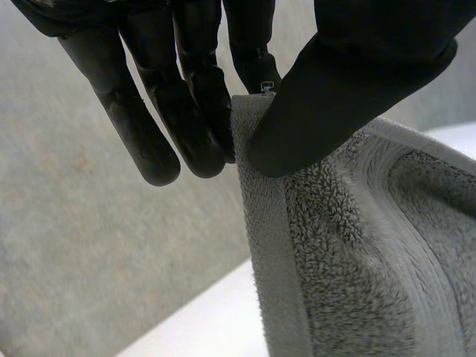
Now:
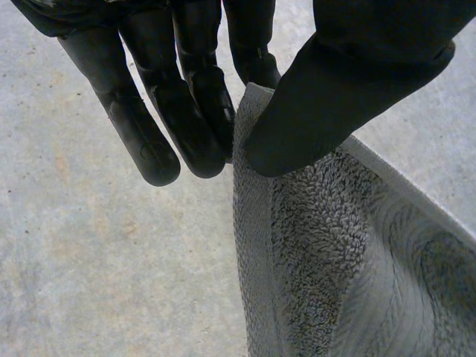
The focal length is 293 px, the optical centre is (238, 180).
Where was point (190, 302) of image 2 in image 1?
[161, 217]
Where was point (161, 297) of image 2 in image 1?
[131, 218]
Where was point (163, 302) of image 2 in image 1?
[134, 223]
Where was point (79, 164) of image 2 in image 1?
[3, 103]
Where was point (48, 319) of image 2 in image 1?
[25, 261]
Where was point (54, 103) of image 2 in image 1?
out of view
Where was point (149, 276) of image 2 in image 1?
[115, 202]
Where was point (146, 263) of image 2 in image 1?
[108, 191]
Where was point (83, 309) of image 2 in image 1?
[57, 245]
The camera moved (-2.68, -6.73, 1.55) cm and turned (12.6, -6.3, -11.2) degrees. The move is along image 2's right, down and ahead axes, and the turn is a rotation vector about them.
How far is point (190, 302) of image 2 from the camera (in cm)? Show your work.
Same point in image 1: (161, 217)
Lens distortion: small
With the camera's turn undone = (161, 217) rotated by (-12.6, 6.3, 11.2) degrees = (180, 270)
Parallax in y = 270 - 302 = -32 px
Pixels from centre = 270 - 180 = 90 px
Depth = (focal length × move down - pixels from centre × move ahead) / parallax = (293 × (-6.73) - 90 × 1.55) / (-32) = (-1971.89 - 139.5) / (-32) = -2111.39 / (-32) = 66.0 cm
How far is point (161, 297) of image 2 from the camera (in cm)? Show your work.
Same point in image 1: (131, 218)
Lens distortion: small
With the camera's turn undone = (131, 218) rotated by (-12.6, 6.3, 11.2) degrees = (151, 264)
Parallax in y = 264 - 297 = -33 px
Pixels from centre = 264 - 180 = 84 px
Depth = (focal length × move down - pixels from centre × move ahead) / parallax = (293 × (-6.73) - 84 × 1.55) / (-33) = (-1971.89 - 130.2) / (-33) = -2102.09 / (-33) = 63.7 cm
